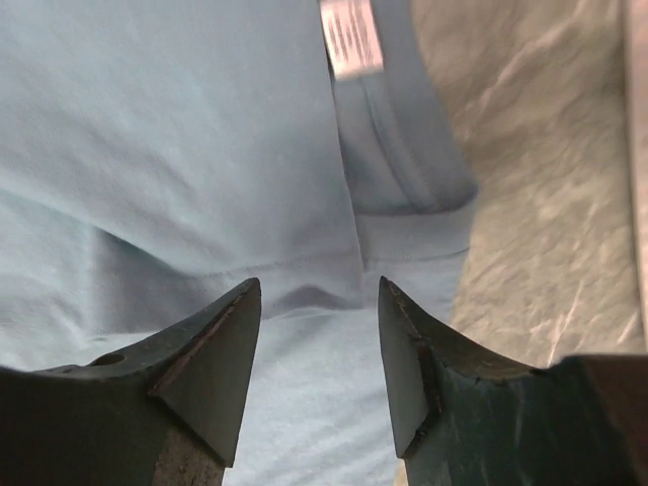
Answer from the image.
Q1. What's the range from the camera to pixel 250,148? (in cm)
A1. 16.3

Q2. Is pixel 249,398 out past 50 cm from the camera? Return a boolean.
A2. False

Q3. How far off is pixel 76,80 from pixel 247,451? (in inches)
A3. 7.8

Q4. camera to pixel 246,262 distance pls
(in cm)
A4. 18.1

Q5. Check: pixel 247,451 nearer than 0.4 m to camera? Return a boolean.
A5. True

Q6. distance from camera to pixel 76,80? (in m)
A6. 0.145

